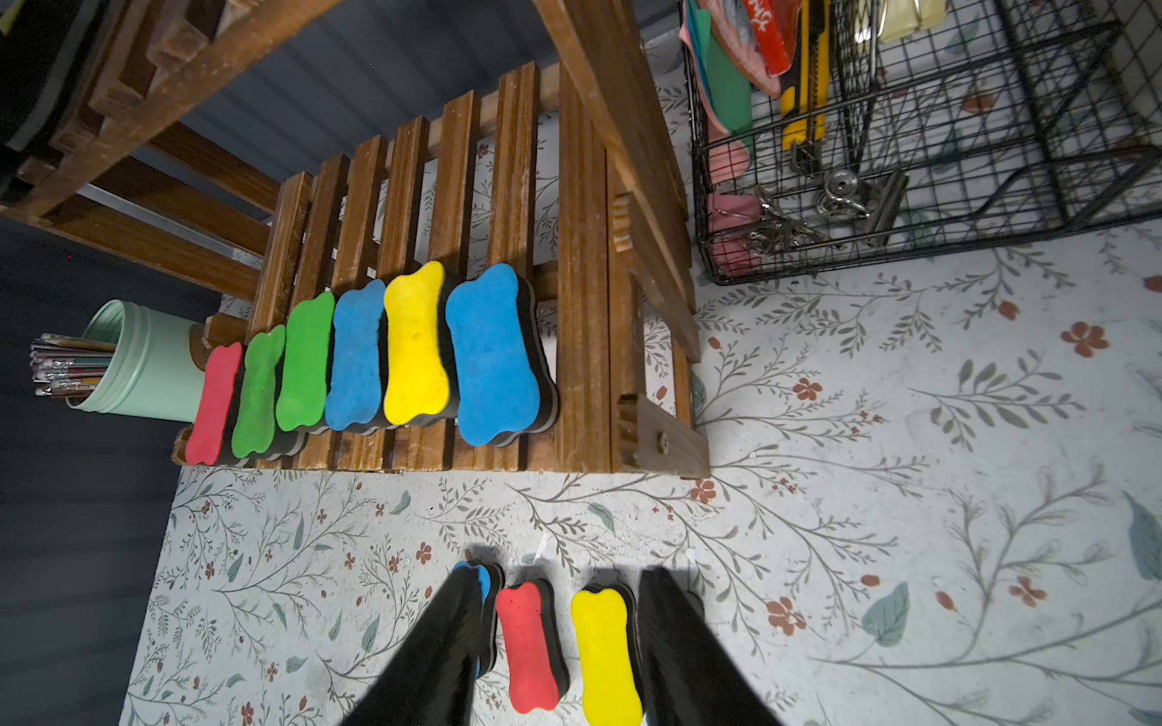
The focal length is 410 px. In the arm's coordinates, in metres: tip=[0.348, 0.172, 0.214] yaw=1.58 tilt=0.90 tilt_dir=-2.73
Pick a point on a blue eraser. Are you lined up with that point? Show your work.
Blue eraser: pixel (361, 366)
Going straight down, the gripper lands at: (702, 540)
Gap right in the image ~ -0.133 m
Gap up in the image ~ 0.079 m
Image right, in the arm's axes = (cos(yaw), sin(yaw)) = (cos(1.58), sin(1.58)) = (-0.009, 1.000)
Image up, in the arm's axes = (-sin(yaw), cos(yaw)) = (-1.000, -0.009)
Move = gap right * image right + gap up * image up = -0.133 * (-0.009, 1.000) + 0.079 * (-1.000, -0.009) = (-0.078, -0.134) m
Goal = tip + move = (0.348, 0.172) + (-0.078, -0.134) = (0.270, 0.038) m
Length of the move = sqrt((-0.078)**2 + (-0.134)**2) = 0.155 m
Lined up (within 0.02 m)? 0.155 >= 0.02, so no
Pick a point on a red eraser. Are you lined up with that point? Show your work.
Red eraser: pixel (212, 425)
Going straight down, the gripper lands at: (702, 540)
Gap right in the image ~ -0.257 m
Gap up in the image ~ 0.059 m
Image right, in the arm's axes = (cos(yaw), sin(yaw)) = (cos(1.58), sin(1.58)) = (-0.009, 1.000)
Image up, in the arm's axes = (-sin(yaw), cos(yaw)) = (-1.000, -0.009)
Move = gap right * image right + gap up * image up = -0.257 * (-0.009, 1.000) + 0.059 * (-1.000, -0.009) = (-0.057, -0.258) m
Goal = tip + move = (0.348, 0.172) + (-0.057, -0.258) = (0.291, -0.086) m
Length of the move = sqrt((-0.057)**2 + (-0.258)**2) = 0.264 m
Lined up (within 0.02 m)? 0.264 >= 0.02, so no
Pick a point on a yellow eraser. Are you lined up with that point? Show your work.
Yellow eraser: pixel (610, 699)
Going straight down, the gripper lands at: (702, 540)
Gap right in the image ~ -0.060 m
Gap up in the image ~ -0.085 m
Image right, in the arm's axes = (cos(yaw), sin(yaw)) = (cos(1.58), sin(1.58)) = (-0.009, 1.000)
Image up, in the arm's axes = (-sin(yaw), cos(yaw)) = (-1.000, -0.009)
Move = gap right * image right + gap up * image up = -0.060 * (-0.009, 1.000) + (-0.085) * (-1.000, -0.009) = (0.086, -0.059) m
Goal = tip + move = (0.348, 0.172) + (0.086, -0.059) = (0.434, 0.113) m
Length of the move = sqrt(0.086**2 + (-0.059)**2) = 0.104 m
Lined up (within 0.02 m)? 0.104 >= 0.02, so no
